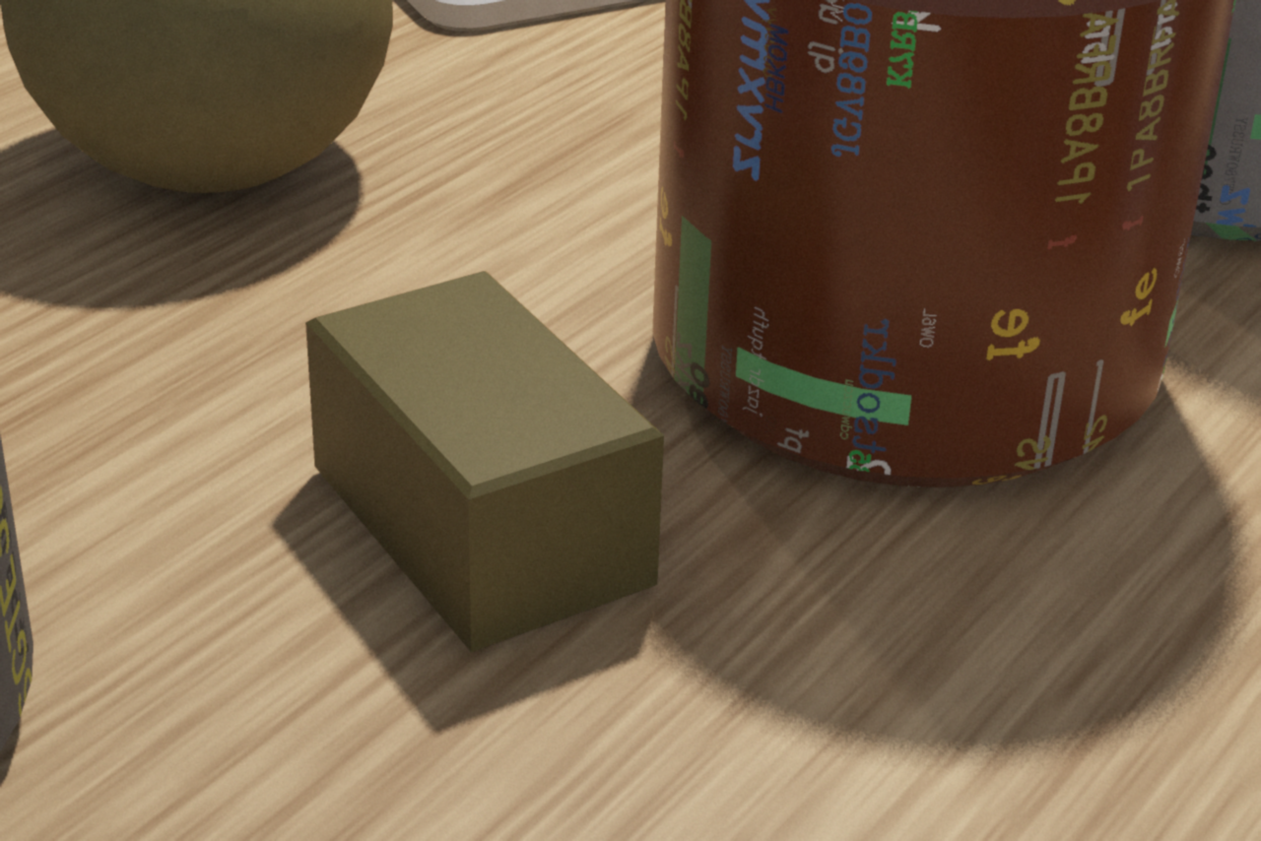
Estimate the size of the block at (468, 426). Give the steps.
True span: about 5.5 cm
Endpoints: (364, 303), (614, 600)
Span in pixels = sqrt((614 - 364)^2 + (600 - 303)^2) = 388 px
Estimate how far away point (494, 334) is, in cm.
31.0
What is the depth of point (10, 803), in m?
0.270
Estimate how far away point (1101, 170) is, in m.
0.298
